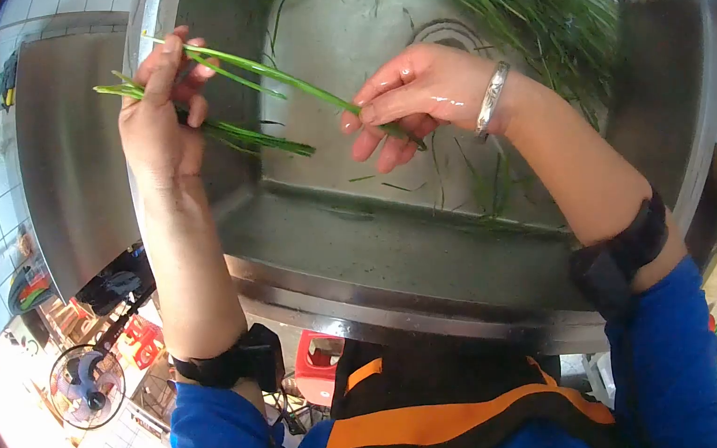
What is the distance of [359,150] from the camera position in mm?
205

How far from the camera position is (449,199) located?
0.364m

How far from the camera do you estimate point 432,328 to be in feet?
0.832

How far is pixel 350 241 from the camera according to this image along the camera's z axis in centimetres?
31.8

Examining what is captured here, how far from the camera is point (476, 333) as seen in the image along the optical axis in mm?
251

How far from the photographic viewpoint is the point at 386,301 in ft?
0.831

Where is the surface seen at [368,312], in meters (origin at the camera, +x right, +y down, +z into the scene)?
(0.009, 0.082, 0.259)

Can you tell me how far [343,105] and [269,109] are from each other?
0.218 m

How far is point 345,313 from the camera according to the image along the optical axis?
26.3 cm

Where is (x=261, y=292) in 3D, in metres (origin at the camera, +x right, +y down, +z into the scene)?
(-0.100, 0.069, 0.276)

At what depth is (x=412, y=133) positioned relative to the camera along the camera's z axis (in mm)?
208

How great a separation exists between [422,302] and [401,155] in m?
0.131

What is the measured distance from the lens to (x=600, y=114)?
0.254m

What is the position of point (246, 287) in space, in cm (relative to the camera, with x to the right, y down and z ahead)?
(-11.7, 6.5, 27.8)
